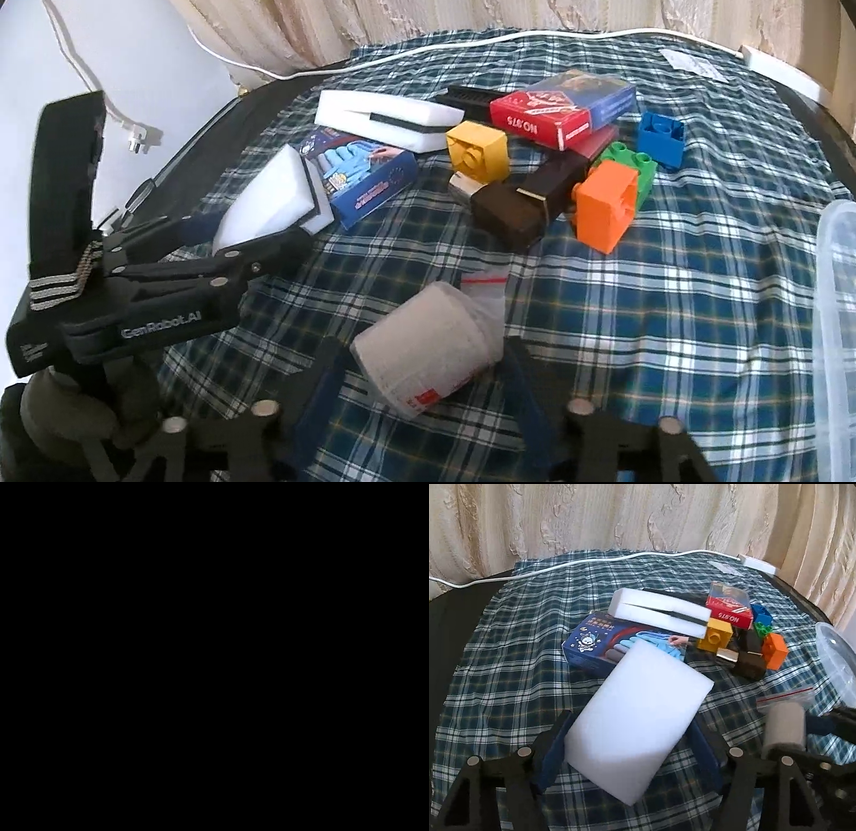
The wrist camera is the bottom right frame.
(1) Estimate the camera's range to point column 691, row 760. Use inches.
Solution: 4.8 in
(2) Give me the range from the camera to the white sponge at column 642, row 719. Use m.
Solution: 0.096 m
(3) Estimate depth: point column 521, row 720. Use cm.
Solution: 12.6 cm
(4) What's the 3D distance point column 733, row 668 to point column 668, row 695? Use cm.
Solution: 11.4 cm
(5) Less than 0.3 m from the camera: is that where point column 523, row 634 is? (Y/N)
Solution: Y
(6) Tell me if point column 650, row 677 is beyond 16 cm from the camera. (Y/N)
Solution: N
